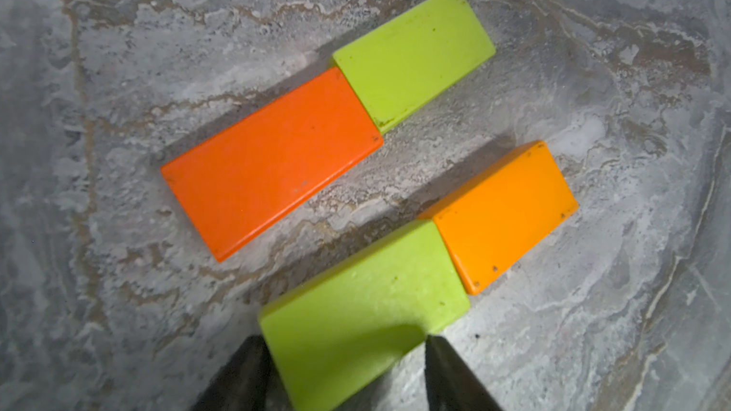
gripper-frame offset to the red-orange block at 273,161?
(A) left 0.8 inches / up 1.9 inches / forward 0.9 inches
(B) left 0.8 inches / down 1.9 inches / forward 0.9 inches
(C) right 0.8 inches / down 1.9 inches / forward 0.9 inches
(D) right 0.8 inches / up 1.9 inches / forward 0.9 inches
A

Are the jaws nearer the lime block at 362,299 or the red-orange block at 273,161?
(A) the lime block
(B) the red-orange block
A

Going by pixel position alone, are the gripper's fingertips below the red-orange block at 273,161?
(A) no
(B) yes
B

